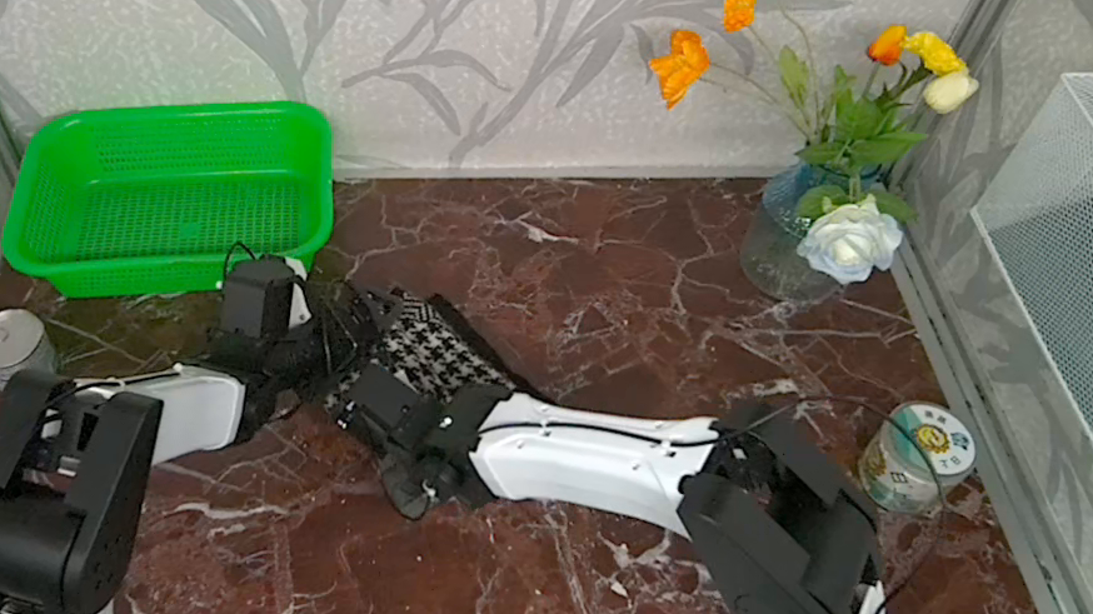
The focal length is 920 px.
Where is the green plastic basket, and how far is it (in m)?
(101, 199), 1.207 m
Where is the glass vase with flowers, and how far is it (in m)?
(831, 218), 0.830 m
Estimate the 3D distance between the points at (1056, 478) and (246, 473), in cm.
86.3
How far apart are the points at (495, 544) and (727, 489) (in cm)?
43.6
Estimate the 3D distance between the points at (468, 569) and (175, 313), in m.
0.458
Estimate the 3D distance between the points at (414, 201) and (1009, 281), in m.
0.666
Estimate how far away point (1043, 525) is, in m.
0.970
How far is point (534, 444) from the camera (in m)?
0.627
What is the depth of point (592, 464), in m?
0.589
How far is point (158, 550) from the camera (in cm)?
91.0
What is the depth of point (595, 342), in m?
1.070
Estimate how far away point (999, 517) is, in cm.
94.4
